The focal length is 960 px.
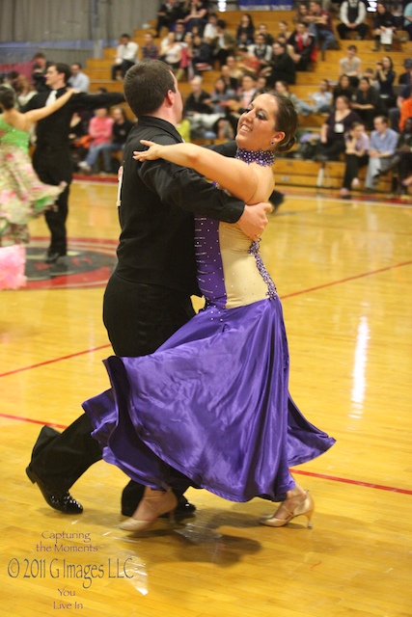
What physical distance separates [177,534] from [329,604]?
2.43 ft

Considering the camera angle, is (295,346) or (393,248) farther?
(393,248)

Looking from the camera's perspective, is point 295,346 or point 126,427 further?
point 295,346

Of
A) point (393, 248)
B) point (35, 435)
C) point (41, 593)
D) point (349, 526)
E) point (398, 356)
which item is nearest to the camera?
point (41, 593)

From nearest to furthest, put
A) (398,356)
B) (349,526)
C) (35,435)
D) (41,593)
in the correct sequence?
(41,593) → (349,526) → (35,435) → (398,356)

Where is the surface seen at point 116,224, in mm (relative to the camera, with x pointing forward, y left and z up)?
(11219, 1044, 983)

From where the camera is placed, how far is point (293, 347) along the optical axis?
6105 mm

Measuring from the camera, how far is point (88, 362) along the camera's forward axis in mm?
5750

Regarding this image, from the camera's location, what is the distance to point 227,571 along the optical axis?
10.3ft

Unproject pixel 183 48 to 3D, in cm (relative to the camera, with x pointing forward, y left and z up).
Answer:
(1822, 42, 491)

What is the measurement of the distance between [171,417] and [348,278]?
17.5 ft

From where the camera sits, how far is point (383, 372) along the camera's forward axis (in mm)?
5602

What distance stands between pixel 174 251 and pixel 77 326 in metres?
3.33

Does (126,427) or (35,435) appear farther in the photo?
(35,435)

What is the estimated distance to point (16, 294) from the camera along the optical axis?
769 centimetres

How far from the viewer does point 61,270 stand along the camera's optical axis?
8539 millimetres

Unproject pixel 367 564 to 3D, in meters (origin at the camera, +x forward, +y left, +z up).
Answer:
(3.20, -0.53, -0.85)

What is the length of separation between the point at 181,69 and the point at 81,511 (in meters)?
15.4

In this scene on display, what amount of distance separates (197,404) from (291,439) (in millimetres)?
505

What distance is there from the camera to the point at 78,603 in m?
2.90

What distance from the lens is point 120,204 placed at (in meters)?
3.48

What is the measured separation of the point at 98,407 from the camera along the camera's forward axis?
3.32 metres

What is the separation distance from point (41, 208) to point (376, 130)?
7.41m
